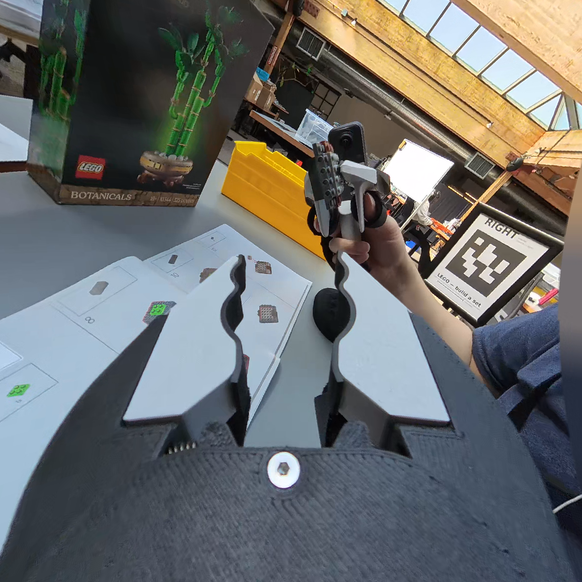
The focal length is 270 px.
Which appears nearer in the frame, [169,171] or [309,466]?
[309,466]

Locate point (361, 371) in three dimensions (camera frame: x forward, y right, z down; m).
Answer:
(0.074, 0.019, 0.021)

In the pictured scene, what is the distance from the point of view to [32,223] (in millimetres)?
249

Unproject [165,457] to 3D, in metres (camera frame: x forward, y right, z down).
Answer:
(0.054, -0.024, 0.032)

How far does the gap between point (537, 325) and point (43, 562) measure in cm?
46.1

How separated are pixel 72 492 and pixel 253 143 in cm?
64.2

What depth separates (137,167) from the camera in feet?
1.038

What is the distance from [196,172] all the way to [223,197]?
0.482 feet

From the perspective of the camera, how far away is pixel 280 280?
1.354 ft

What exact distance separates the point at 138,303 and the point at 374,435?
0.225m

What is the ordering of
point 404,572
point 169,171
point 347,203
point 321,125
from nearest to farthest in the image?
point 404,572 < point 347,203 < point 169,171 < point 321,125

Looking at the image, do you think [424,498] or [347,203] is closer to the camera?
[424,498]

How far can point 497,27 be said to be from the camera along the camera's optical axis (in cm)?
307.5

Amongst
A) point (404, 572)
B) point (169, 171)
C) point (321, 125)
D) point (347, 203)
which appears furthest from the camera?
point (321, 125)

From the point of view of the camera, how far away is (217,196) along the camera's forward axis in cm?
52.5

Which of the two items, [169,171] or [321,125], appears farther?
[321,125]

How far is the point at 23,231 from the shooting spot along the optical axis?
23.7 centimetres

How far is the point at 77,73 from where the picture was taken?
0.219m

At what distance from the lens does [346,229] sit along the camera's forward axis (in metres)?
0.310

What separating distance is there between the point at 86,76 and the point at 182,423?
0.303 meters

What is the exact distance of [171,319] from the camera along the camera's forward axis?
0.301ft

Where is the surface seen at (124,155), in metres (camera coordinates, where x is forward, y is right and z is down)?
(0.293, -0.183, -0.150)

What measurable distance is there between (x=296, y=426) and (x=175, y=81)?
361mm
